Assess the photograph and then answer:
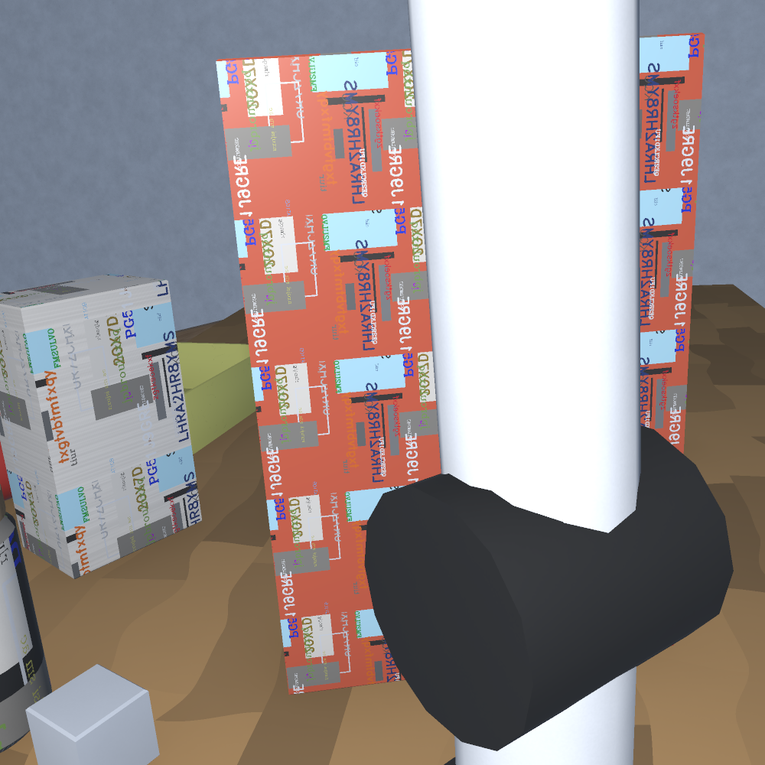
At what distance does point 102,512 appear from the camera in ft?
1.616

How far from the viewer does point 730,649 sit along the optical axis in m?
0.383

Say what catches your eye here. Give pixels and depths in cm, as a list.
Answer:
- block [94, 722]: 31.0 cm

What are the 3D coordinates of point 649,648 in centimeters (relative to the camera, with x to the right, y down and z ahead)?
(6.8, 6.8, 20.2)

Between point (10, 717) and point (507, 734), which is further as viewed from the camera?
point (10, 717)

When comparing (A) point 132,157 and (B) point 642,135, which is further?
(A) point 132,157

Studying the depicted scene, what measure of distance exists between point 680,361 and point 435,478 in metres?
0.187

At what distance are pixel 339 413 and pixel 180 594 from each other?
19.7 centimetres

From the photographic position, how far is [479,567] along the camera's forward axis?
0.182m

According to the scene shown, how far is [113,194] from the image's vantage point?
3.406 meters

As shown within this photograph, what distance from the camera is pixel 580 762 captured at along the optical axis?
0.686 feet

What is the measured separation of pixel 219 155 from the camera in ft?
10.644

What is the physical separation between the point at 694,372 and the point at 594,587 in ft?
2.231

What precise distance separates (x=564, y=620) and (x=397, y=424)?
166 mm

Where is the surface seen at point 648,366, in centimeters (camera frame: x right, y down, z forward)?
(11.5, -0.7, 34.4)

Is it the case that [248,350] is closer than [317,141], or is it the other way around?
[317,141]

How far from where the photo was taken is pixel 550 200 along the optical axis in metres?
0.170

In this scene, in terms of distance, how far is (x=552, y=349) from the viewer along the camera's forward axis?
0.179 m
